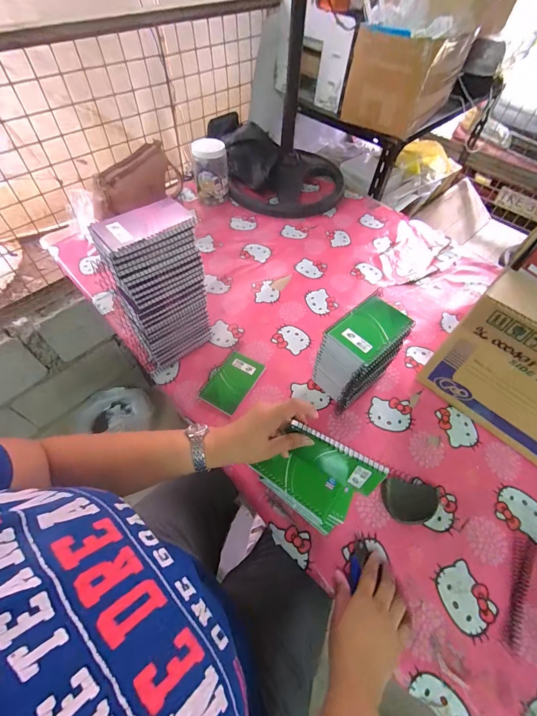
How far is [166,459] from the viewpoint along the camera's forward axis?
391mm

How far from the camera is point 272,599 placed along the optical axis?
1.577 ft

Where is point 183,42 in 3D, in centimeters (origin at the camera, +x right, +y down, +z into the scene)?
(-23.2, -85.8, 85.8)

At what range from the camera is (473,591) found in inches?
18.11

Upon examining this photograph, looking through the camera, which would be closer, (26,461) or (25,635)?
(25,635)

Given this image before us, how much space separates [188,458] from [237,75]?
3.943ft

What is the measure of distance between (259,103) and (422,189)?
27.70 inches

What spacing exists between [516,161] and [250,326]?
1589 millimetres

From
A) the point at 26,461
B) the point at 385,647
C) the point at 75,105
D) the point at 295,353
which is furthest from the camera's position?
the point at 75,105

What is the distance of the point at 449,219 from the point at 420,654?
1.58 m

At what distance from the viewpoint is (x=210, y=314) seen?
75.1cm

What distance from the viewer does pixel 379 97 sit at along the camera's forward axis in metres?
0.89

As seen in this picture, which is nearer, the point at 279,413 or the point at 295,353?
the point at 279,413

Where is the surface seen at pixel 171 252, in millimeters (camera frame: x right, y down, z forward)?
(-152, -165, 491)

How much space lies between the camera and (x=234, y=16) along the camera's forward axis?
0.91m

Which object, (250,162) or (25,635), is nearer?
(25,635)

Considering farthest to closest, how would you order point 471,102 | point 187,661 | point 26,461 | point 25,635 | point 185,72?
point 471,102 > point 185,72 > point 26,461 > point 187,661 > point 25,635

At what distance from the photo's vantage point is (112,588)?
225 mm

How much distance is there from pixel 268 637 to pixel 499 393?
1.713 ft

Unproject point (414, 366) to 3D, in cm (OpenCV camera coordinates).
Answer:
(31.4, 1.9, 67.7)

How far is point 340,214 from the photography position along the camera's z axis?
1002 millimetres

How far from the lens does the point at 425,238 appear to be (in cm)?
92.5

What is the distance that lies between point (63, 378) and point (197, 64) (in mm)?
1092
